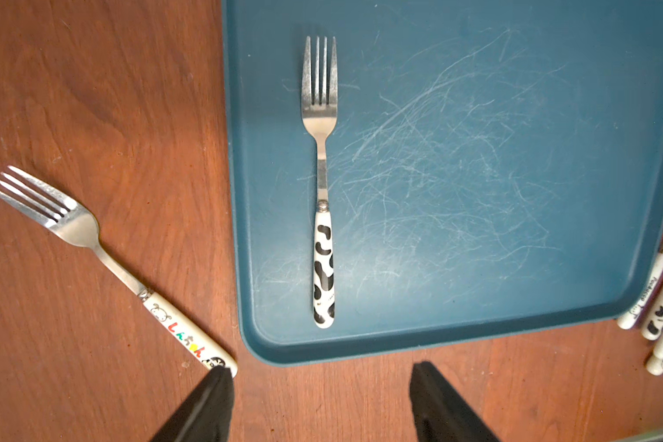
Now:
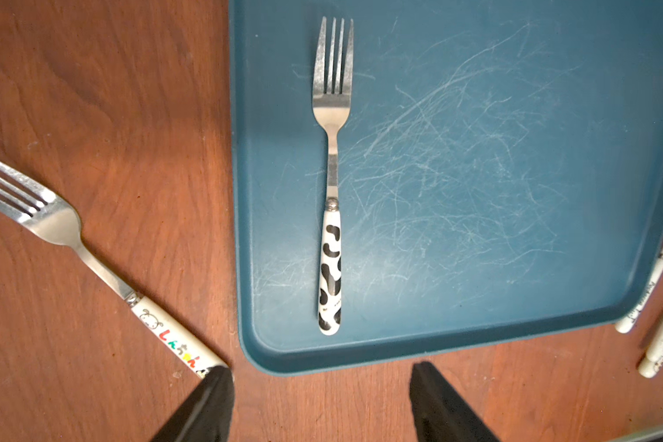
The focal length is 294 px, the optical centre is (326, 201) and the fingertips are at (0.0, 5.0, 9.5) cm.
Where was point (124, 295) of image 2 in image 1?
[137, 291]
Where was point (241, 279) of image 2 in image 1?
[240, 275]
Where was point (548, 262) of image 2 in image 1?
[541, 258]
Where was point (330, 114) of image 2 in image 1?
[318, 124]
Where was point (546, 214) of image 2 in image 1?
[536, 211]
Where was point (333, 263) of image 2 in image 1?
[325, 261]
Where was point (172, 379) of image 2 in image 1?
[181, 368]
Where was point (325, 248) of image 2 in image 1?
[317, 247]
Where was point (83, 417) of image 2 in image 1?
[103, 401]
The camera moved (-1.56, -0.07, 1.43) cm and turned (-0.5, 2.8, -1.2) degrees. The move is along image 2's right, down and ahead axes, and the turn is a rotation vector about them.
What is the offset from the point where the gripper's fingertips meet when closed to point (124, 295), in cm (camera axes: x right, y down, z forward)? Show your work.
Match in image 1: (137, 291)
Lens distortion: small
Without the rotation = (137, 291) rotated by (0.5, -2.8, 1.2) degrees = (115, 287)
Parallax in x = 115 - 124 = -9 px, too small to triangulate
Estimated depth ≈ 17.0 cm
Right of the camera ≈ -11.7 cm
Down from the camera ≈ 5.1 cm
From the fingertips = (right, down, depth) - fingertips = (-11.7, 5.1, 17.0) - (0.0, 5.0, 9.5) = (-11.7, 0.1, 7.5) cm
Between the fingers? no
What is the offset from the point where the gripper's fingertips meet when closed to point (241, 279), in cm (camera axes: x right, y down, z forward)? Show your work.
Match in image 1: (240, 275)
Lens distortion: small
Without the rotation = (240, 275) rotated by (0.5, -2.8, 1.2) degrees = (223, 271)
Parallax in x = 223 - 241 = -18 px
Pixels from centre = 223 - 326 = -103 px
Depth = (focal length × move right - pixels from centre × move ahead) / parallax = (294 × (-1.56) - (-103) × 1.43) / (-18) = (-458.64 - (-147.29)) / (-18) = -311.35 / (-18) = 17.3 cm
Right of the camera ≈ -5.0 cm
Down from the camera ≈ 4.3 cm
From the fingertips = (right, down, depth) - fingertips = (-5.0, 4.3, 17.3) - (0.0, 5.0, 9.5) = (-5.0, -0.7, 7.8) cm
Between the fingers? no
